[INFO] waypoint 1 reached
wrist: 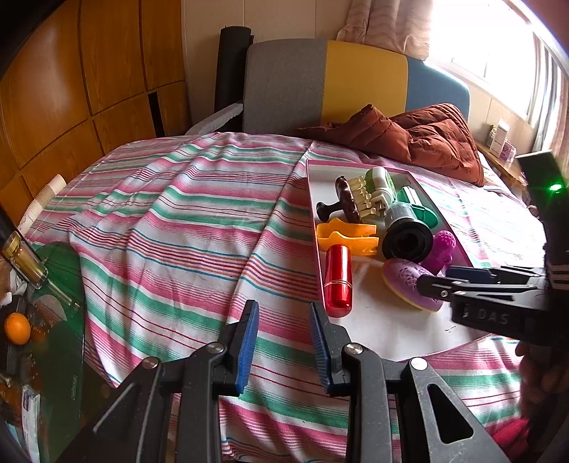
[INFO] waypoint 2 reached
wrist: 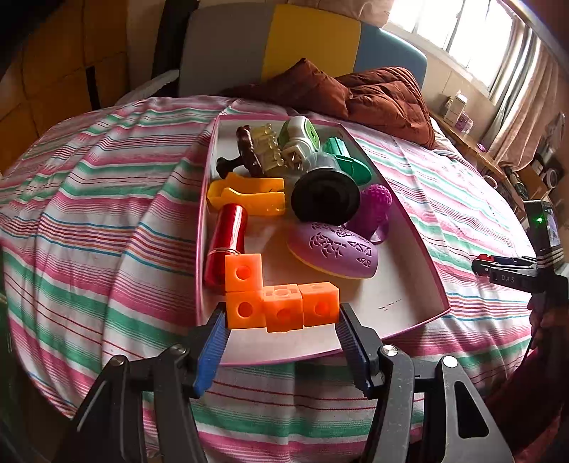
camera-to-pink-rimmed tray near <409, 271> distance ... 185 millimeters.
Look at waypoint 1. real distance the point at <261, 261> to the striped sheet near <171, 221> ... 156 millimeters.
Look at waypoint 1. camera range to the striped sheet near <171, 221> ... 279 millimeters.
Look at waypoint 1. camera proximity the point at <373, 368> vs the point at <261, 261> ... The point at <373, 368>.
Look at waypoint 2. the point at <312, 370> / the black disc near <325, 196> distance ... 134 millimeters.
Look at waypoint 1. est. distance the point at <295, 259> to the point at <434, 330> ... 165 millimeters.
